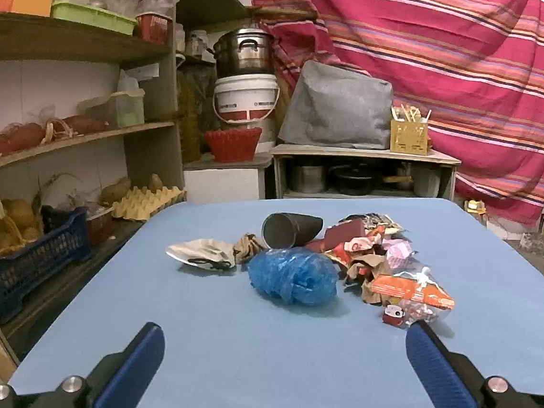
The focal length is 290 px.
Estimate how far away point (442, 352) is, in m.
0.081
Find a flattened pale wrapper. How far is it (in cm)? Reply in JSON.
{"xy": [202, 253], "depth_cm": 38.9}
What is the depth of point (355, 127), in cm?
110.8
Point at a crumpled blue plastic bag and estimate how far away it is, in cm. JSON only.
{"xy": [293, 275], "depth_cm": 29.7}
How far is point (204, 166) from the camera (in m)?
1.100
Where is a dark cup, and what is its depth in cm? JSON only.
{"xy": [289, 230], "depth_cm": 40.9}
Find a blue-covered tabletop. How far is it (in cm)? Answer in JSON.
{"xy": [283, 401], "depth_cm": 21.3}
